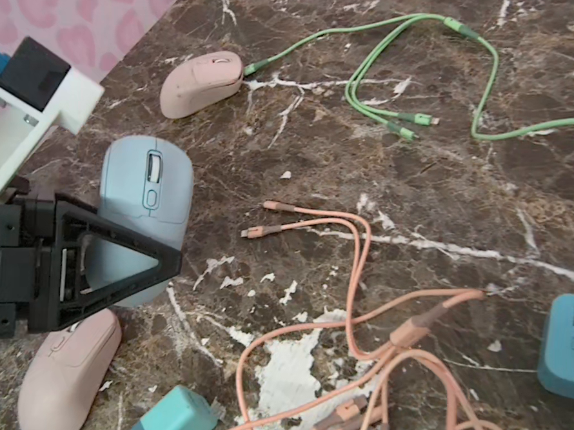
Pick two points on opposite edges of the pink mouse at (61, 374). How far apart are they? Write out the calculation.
Real size ≈ 5.7 cm
Edge pixels: (31, 361), (98, 391)
Apparent size = √((98 - 31)² + (391 - 361)²) = 73 px
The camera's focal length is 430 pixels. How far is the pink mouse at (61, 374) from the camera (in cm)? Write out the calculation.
Distance = focal length × real size / apparent size = 430 × 5.7 / 73 = 33.6 cm
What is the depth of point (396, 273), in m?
0.334
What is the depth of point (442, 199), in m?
0.354
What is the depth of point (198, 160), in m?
0.470
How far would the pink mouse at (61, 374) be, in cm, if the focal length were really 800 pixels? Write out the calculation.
Distance = focal length × real size / apparent size = 800 × 5.7 / 73 = 62.5 cm
